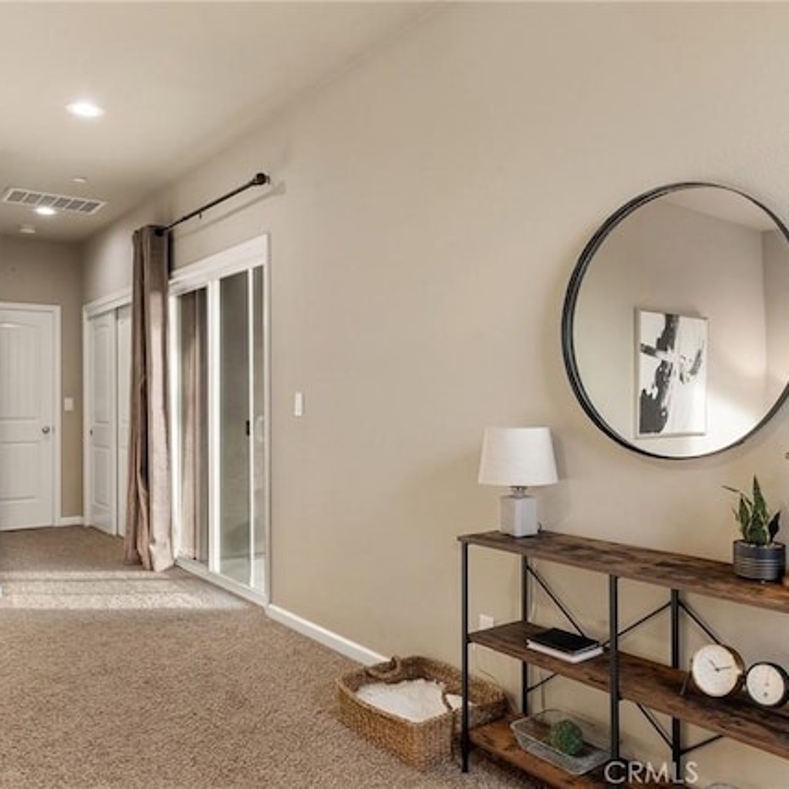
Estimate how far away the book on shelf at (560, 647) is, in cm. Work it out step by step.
Opposite edges: (531, 634), (597, 656)
Actual size ≈ 20.3 cm
Size in pixels = √((597 - 531)² + (656 - 634)²) = 70 px
Focal length ≈ 760 px
Depth = focal length · actual size / size in pixels = 760 · 20.3 / 70 = 220.4 cm
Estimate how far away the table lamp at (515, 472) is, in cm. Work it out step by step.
Opposite edges: (518, 426), (518, 537)
Actual size ≈ 34.3 cm
Size in pixels = 537 - 426 = 111 px
Depth = focal length · actual size / size in pixels = 760 · 34.3 / 111 = 234.8 cm
